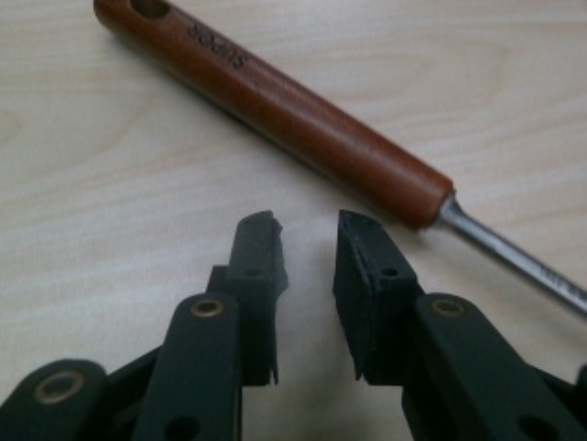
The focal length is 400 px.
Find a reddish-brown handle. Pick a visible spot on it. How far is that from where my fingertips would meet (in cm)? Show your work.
Where the fingertips would meet: pixel (304, 243), depth ≈ 11.2 cm
Reddish-brown handle: pixel (257, 94), depth ≈ 10.5 cm
Forward = object depth - fingertip depth = 10.5 - 11.2 = -0.7 cm
Right of the fingertips ≈ -1.3 cm
Down from the fingertips ≈ -4.0 cm
Total distance = √(forward² + right² + down²) = √((-0.7)² + (-1.3)² + (-4.0)²) = 4.3 cm
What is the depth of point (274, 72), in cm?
10.3
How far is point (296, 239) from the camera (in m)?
0.12
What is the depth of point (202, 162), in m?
0.12
